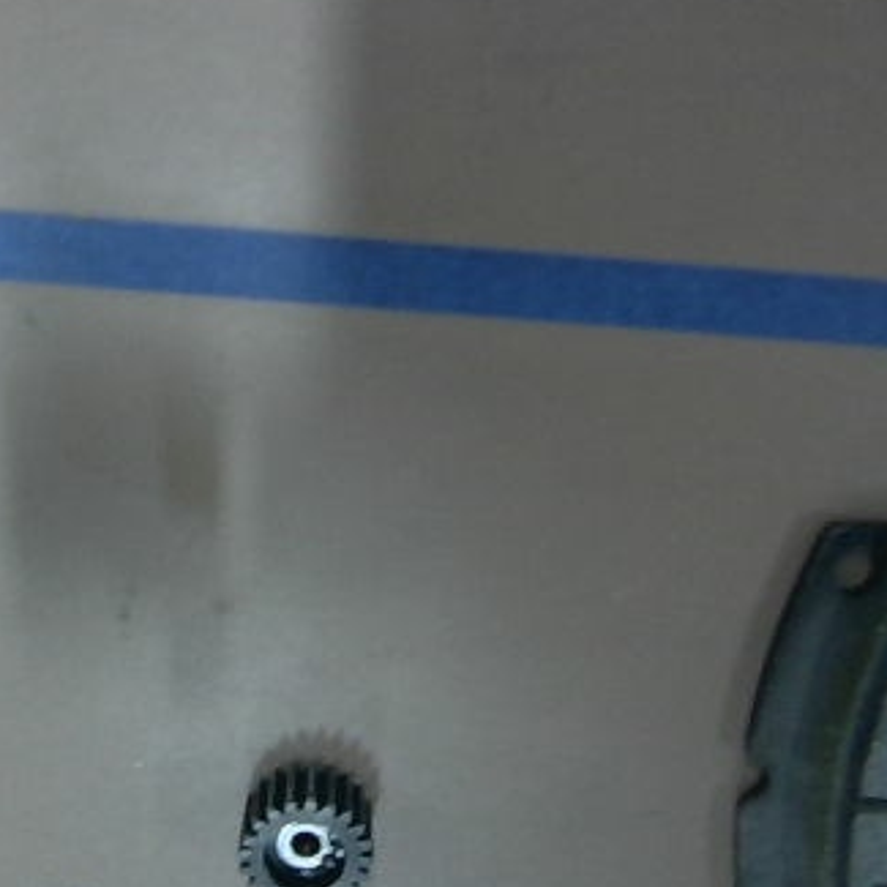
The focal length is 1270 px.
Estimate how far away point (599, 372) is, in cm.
18.9
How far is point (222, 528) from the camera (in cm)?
19.6
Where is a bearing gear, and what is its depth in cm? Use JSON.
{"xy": [307, 814], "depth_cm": 20.0}
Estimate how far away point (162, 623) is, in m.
0.201
